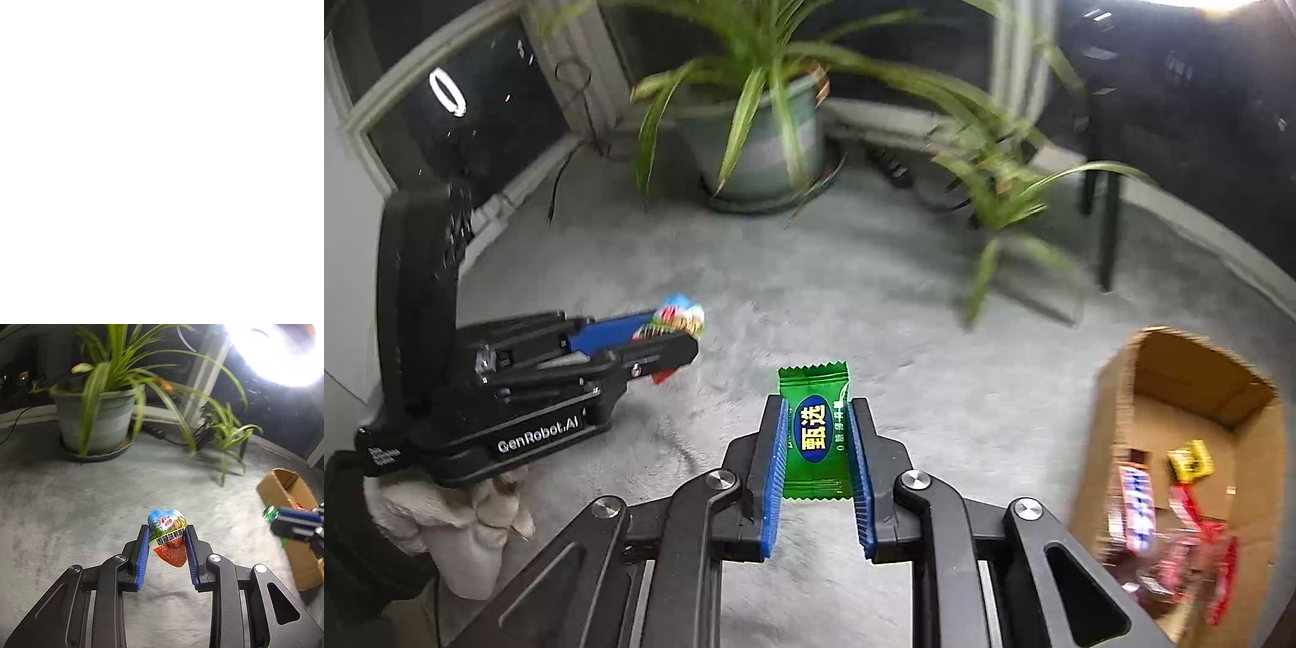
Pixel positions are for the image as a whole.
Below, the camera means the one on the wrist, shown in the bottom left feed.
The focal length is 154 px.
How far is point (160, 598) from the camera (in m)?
0.135
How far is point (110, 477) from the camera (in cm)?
22.0
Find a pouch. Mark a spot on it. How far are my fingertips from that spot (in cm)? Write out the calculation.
Where the fingertips would meet: pixel (167, 529), depth ≈ 13.1 cm
Pouch: pixel (169, 541), depth ≈ 11.2 cm
Forward = object depth − fingertip depth = 11.2 − 13.1 = -1.9 cm
Right of the fingertips ≈ 0.2 cm
Down from the fingertips ≈ 0.4 cm
Total distance = √(forward² + right² + down²) = √((-1.9)² + 0.2² + 0.4²) = 2.0 cm
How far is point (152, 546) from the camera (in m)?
0.110
